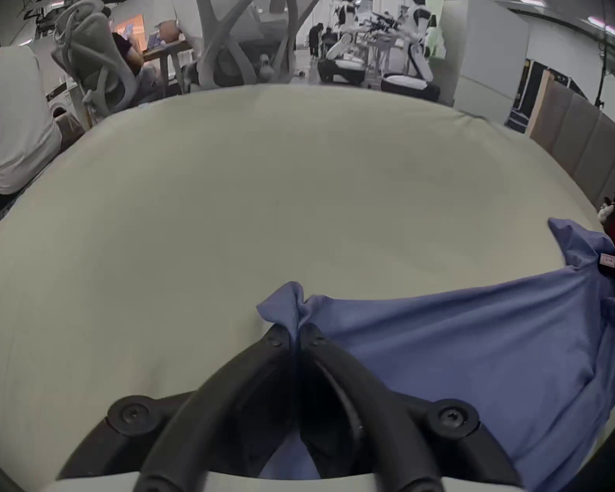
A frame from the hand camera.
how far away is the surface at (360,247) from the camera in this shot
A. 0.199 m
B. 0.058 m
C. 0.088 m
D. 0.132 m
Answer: A
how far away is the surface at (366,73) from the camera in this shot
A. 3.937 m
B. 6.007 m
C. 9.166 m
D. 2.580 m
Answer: D
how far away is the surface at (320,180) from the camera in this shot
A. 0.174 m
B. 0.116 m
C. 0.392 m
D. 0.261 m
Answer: D
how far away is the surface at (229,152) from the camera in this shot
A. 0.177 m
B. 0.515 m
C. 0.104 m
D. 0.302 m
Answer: D
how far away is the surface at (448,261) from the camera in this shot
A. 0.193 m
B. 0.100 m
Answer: A
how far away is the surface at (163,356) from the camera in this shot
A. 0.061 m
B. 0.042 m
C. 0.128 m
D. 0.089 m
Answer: C
